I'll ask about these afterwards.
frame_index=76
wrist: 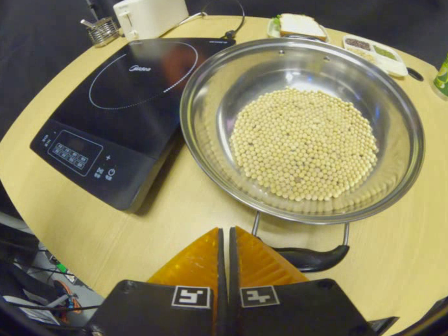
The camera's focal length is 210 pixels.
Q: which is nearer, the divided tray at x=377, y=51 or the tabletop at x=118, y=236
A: The tabletop sits closer.
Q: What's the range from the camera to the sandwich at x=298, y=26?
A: 353 millimetres, roughly.
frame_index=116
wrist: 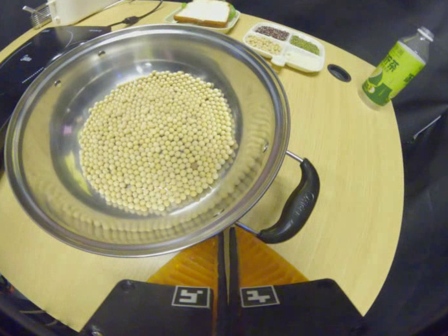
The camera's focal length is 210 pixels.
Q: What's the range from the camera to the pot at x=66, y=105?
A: It's about 187 millimetres away.
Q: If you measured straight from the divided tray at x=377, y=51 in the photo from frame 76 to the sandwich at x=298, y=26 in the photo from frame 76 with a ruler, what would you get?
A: Roughly 210 millimetres in a straight line.
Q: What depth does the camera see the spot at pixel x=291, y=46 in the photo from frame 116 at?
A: About 317 millimetres.
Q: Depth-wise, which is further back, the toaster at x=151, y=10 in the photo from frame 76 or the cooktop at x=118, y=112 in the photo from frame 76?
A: The toaster is further away.
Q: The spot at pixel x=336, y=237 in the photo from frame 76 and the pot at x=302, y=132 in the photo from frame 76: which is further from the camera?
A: The pot at x=302, y=132 in the photo from frame 76.
